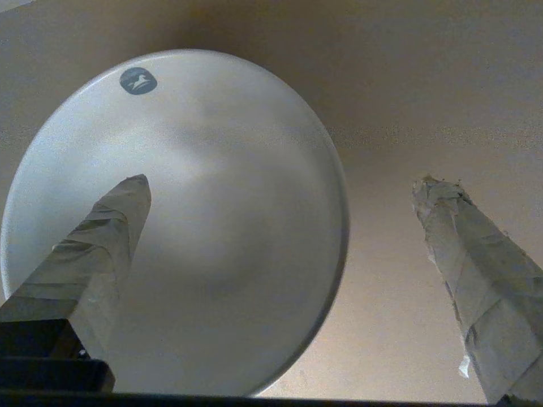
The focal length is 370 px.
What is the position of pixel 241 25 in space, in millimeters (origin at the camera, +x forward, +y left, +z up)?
(186, 16, 92)

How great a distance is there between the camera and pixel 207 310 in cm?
15.0

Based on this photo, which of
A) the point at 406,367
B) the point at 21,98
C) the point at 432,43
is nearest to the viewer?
the point at 406,367

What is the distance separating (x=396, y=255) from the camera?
15.3 centimetres

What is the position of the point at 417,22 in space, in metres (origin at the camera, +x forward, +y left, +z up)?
(0.171, -0.067, 0.084)

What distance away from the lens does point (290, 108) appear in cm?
11.8

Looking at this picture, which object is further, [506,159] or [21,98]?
[21,98]

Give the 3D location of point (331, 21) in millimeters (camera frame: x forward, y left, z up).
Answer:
(178, -29, 88)

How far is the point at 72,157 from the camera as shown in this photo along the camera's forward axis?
0.13m

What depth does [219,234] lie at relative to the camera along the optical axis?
16.5cm

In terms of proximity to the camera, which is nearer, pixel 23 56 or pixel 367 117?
pixel 367 117

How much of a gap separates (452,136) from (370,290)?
74mm

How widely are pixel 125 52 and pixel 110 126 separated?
0.267ft

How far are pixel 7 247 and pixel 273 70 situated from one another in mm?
135

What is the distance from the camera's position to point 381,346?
0.15 m

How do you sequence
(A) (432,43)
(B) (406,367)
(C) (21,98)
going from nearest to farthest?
(B) (406,367), (A) (432,43), (C) (21,98)

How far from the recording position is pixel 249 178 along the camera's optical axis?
16.0 centimetres

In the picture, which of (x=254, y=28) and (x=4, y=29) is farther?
(x=4, y=29)

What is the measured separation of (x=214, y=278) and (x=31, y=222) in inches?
2.95

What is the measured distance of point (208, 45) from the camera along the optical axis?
188 mm

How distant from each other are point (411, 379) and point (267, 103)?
0.12 metres

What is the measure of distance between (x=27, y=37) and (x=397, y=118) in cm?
21.6

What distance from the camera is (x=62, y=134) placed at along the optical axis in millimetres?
129
